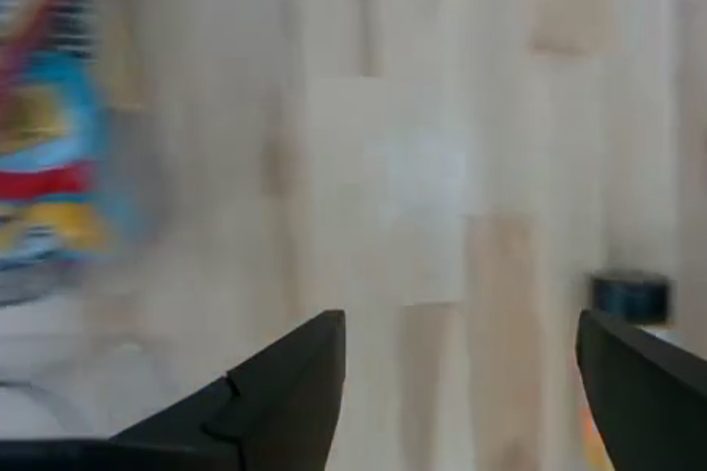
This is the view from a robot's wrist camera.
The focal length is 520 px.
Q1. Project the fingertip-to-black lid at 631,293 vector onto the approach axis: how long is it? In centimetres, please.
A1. 15.2

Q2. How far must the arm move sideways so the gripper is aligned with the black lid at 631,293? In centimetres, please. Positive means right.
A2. 10.3

